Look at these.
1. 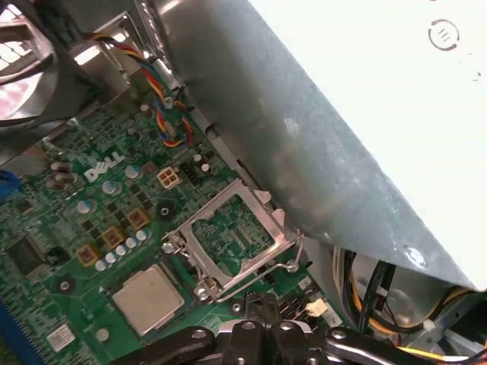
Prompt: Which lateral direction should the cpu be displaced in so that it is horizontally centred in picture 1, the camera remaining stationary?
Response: Right

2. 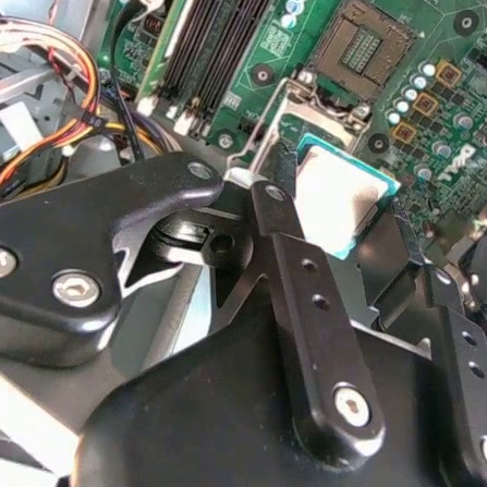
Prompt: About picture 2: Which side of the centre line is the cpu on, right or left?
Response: Right

